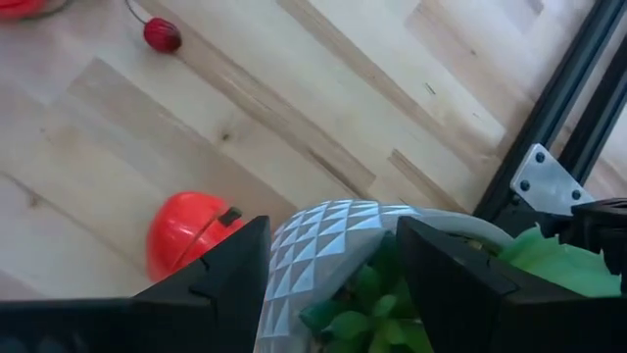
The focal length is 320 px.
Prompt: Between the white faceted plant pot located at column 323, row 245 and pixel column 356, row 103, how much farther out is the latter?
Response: 123 mm

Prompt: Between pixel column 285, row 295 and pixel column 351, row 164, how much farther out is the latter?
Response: 128 mm

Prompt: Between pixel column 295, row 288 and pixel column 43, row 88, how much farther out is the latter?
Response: 72 mm

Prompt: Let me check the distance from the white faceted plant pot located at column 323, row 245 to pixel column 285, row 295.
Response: 24 mm

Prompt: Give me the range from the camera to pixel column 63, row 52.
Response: 197 mm

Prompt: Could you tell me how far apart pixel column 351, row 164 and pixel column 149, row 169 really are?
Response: 144 mm

